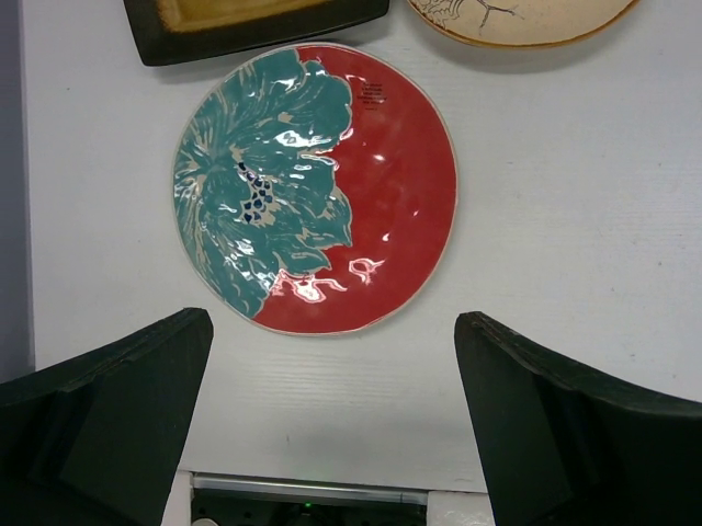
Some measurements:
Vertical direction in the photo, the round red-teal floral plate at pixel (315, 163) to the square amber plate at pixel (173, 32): up.
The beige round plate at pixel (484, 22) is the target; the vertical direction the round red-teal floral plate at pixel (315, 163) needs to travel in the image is up.
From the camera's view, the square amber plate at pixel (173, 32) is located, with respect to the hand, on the left.
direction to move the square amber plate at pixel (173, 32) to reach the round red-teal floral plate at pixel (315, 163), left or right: right
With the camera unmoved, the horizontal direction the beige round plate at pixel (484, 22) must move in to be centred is left.
